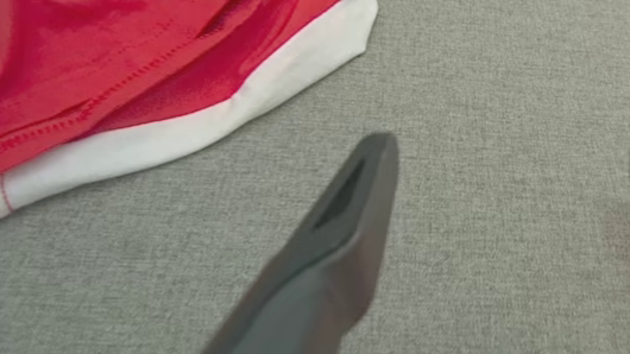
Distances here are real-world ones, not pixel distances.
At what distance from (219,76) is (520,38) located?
0.427ft

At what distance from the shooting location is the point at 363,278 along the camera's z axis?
86 millimetres

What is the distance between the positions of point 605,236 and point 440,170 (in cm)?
6.5

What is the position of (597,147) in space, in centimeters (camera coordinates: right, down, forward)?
(11.0, -1.0, 21.2)

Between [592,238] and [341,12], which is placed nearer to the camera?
[592,238]

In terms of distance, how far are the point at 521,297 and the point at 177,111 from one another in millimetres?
137

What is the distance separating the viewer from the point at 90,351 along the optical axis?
19.3cm

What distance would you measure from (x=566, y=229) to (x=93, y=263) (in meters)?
0.155

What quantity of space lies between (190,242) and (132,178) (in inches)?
1.34

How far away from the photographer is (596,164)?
208 mm

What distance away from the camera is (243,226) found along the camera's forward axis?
0.685 ft

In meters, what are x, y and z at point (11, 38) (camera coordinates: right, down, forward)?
(-0.101, -0.048, 0.230)

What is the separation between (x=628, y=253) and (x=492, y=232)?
0.049 meters

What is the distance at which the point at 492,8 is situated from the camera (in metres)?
0.265

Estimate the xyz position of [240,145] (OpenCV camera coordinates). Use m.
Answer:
(-0.026, -0.011, 0.227)

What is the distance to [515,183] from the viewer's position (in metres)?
0.207

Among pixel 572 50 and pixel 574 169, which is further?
pixel 572 50

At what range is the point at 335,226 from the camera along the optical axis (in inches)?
3.37

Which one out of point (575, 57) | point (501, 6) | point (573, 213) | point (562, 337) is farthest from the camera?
point (501, 6)

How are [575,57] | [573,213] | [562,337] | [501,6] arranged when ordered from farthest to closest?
1. [501,6]
2. [575,57]
3. [573,213]
4. [562,337]

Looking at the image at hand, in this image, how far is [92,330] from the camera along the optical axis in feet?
0.644

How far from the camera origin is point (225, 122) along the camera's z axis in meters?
0.227

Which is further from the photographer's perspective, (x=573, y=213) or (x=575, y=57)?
(x=575, y=57)
